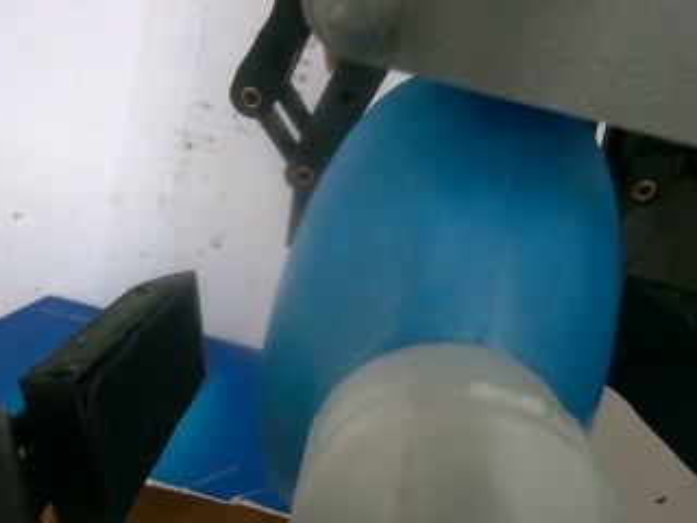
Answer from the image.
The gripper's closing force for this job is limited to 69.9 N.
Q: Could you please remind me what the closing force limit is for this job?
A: 69.9 N
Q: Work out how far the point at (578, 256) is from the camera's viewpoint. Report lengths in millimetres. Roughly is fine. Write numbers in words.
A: Seventy-three millimetres
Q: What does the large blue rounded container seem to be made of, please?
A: It seems to be made of plastic.
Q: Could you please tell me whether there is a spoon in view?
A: No, there isn't.
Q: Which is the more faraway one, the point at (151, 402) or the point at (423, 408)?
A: The point at (151, 402)
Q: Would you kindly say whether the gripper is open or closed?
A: The gripper is open, with its jaws spread apart.
